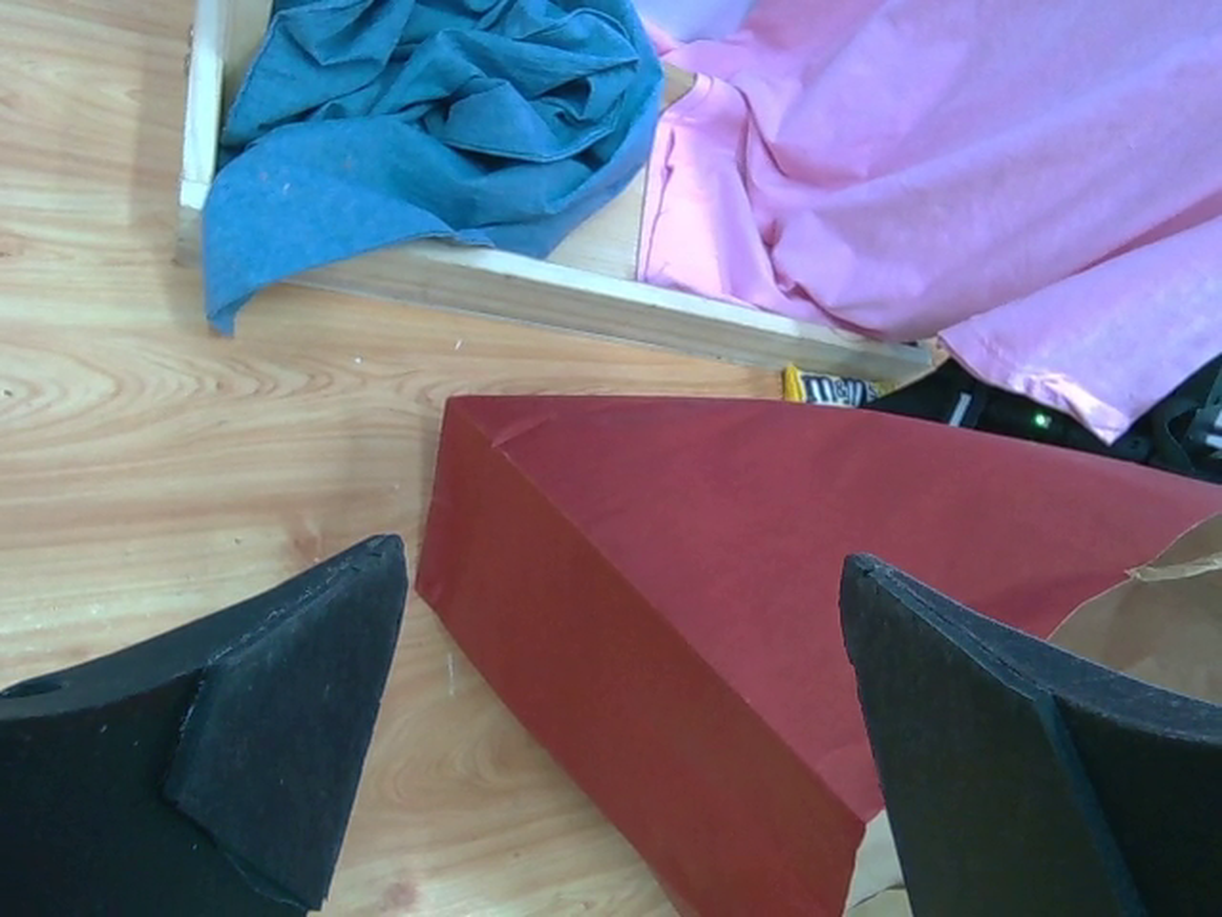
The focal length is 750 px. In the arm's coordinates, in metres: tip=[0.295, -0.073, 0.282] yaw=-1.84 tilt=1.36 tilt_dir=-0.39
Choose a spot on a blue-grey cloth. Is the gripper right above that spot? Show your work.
Blue-grey cloth: at (478, 123)
Going straight down, the gripper lands at: (348, 711)
Offset right in the image ≈ -0.001 m
Offset up in the image ≈ 0.318 m
Image right, in the arm's axes = (cos(yaw), sin(yaw)) = (cos(-1.84), sin(-1.84)) = (-0.266, -0.964)
Image up, in the arm's axes = (-sin(yaw), cos(yaw)) = (0.964, -0.266)
Move = offset right × image right + offset up × image up = -0.001 × (-0.266, -0.964) + 0.318 × (0.964, -0.266) = (0.307, -0.084) m
Goal = tip + move = (0.295, -0.073) + (0.307, -0.084) = (0.602, -0.157) m
Distance to move = √(0.307² + (-0.084)²) = 0.318 m
Lined up (within 0.02 m)? 0.318 ≥ 0.02, so no
